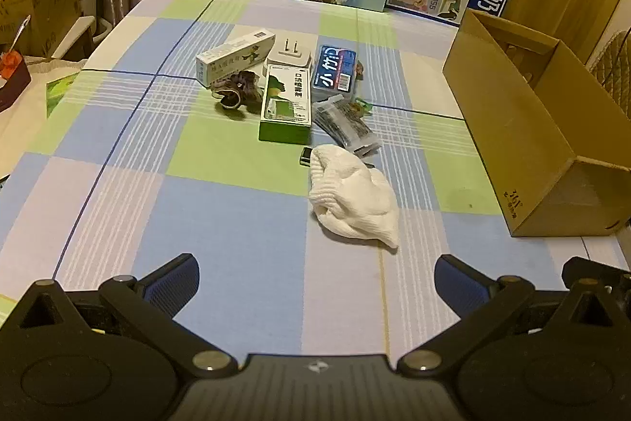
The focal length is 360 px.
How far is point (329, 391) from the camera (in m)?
0.05
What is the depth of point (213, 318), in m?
0.26
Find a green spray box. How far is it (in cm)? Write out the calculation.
Position in the image: (285, 117)
Edges: (262, 101), (310, 106)
Apparent span = √((310 - 262)² + (106 - 101)²) = 48 px
True span ≈ 5.4 cm
Depth = focal length × true span / apparent span = 360 × 5.4 / 48 = 40.5 cm
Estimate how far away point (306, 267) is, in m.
0.30
